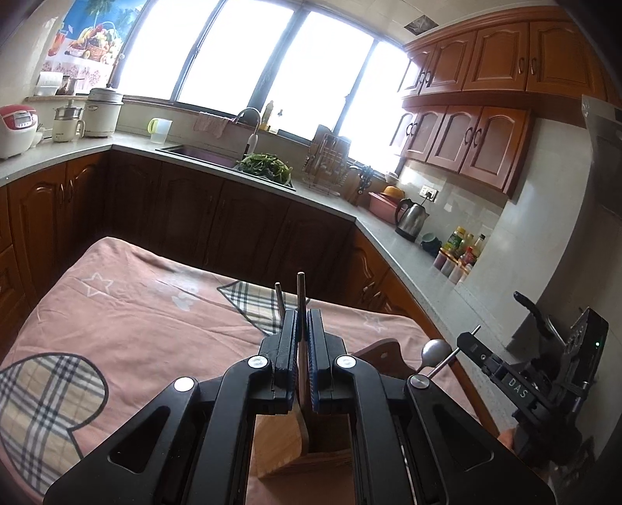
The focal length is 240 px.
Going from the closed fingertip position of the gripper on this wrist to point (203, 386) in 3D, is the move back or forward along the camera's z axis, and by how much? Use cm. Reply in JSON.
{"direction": "back", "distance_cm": 6.5}

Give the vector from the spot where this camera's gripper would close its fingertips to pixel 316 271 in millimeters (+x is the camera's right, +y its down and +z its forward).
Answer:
(97, 60, 1258)

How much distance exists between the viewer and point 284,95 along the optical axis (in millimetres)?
1547

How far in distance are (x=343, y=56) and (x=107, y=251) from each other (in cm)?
205.6

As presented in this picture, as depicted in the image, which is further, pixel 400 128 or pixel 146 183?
pixel 400 128

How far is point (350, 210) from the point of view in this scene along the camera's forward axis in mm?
1357

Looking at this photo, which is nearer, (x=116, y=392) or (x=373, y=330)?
(x=116, y=392)

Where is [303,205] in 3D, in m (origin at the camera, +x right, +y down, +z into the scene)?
(0.018, -0.251, 1.201)

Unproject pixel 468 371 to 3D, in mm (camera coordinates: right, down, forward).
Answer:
(401, 276, 415)

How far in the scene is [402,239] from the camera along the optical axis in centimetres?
126.7

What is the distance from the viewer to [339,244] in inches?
51.91

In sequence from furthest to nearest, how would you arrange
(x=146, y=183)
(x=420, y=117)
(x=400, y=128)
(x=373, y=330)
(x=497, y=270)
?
(x=400, y=128), (x=420, y=117), (x=146, y=183), (x=497, y=270), (x=373, y=330)

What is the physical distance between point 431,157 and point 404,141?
37.9 cm

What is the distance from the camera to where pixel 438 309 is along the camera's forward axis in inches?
23.72

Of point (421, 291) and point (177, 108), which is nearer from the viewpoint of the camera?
point (421, 291)

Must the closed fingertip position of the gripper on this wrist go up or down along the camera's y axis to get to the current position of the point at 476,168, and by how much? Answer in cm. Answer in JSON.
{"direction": "up", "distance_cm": 42.9}

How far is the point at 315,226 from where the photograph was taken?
1262 millimetres

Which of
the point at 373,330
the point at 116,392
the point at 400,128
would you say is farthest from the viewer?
the point at 400,128

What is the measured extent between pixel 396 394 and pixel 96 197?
146.5 centimetres

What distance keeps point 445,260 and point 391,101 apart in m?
1.376

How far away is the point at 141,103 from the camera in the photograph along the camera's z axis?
1241mm

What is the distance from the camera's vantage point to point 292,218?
1.232 meters

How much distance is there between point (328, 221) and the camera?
4.105ft

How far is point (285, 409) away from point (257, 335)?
0.321 m

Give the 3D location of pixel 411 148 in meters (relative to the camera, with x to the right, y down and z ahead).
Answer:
(0.733, -0.693, 1.339)

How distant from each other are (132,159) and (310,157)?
106.3cm

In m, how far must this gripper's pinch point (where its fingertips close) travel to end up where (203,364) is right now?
0.224
